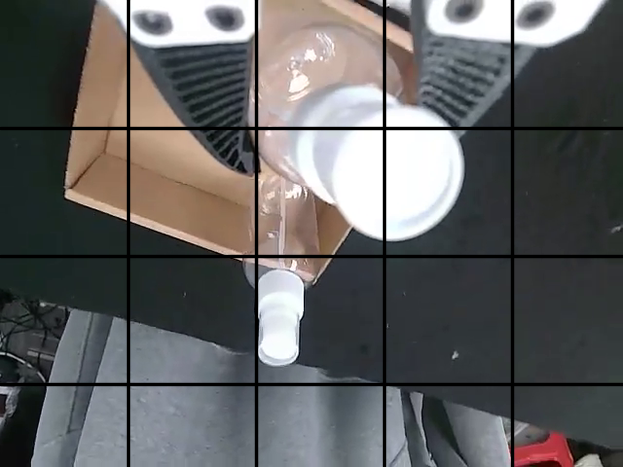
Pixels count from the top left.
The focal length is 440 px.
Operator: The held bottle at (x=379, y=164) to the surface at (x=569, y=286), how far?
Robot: 35.6cm
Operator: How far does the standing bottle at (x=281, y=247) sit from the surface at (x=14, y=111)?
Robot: 18.2cm
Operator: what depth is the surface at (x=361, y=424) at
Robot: 49.7cm
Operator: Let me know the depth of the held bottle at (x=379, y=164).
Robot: 7.4cm
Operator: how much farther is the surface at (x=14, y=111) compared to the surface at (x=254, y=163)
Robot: 13.6cm
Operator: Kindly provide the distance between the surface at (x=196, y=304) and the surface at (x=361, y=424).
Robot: 26.1cm
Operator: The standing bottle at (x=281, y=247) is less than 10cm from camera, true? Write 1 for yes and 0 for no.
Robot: 0
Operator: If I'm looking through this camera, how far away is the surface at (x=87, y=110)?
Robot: 22.5cm
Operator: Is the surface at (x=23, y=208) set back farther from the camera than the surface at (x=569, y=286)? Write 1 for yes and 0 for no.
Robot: 0
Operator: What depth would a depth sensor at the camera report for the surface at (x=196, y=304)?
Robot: 34.7cm
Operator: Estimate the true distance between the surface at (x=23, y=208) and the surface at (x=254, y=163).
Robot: 24.4cm
